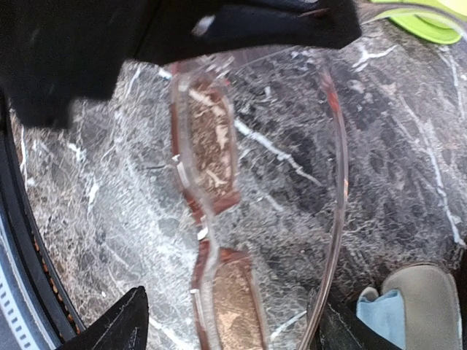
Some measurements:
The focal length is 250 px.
sideways and vertical correction to aim the gripper at the light blue cloth at [383, 315]?

Right: 11.5 cm / down: 6.5 cm.

How far into the scene is the light blue cloth at [383, 315], counting from the camera?

13.9 cm.

